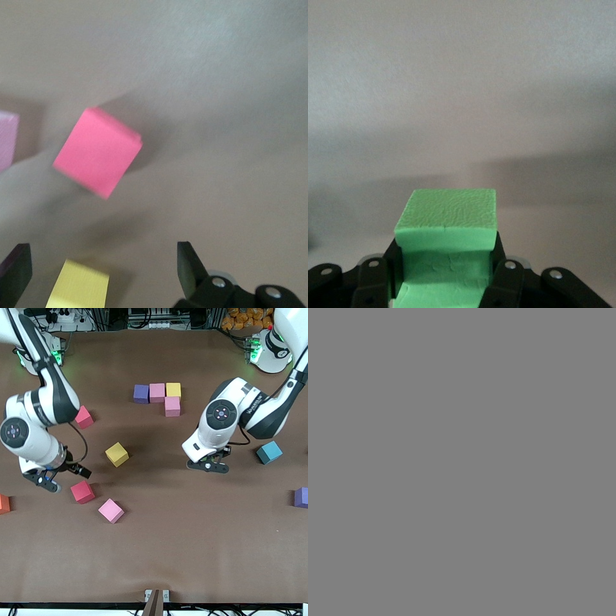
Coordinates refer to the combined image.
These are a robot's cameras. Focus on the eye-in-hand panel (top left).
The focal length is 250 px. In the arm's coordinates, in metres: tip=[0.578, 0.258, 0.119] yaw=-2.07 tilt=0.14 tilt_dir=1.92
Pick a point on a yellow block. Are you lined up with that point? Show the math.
Yellow block: at (78, 292)
Going straight down, the gripper lands at: (121, 182)
Error right in the image: about -0.046 m
Error up in the image: about -0.118 m
Image right, in the arm's axes = (cos(yaw), sin(yaw)) = (cos(-2.07), sin(-2.07)) = (-0.479, -0.878)
Image up, in the arm's axes = (-sin(yaw), cos(yaw)) = (0.878, -0.479)
Move = error right * image right + error up * image up = -0.046 * (-0.479, -0.878) + (-0.118) * (0.878, -0.479) = (-0.082, 0.097) m
New position = tip + move = (0.578, 0.258) + (-0.082, 0.097) = (0.496, 0.355) m
Length of the move = sqrt((-0.082)^2 + 0.097^2) = 0.127 m
Lined up (within 0.02 m)? 0.127 >= 0.02, so no
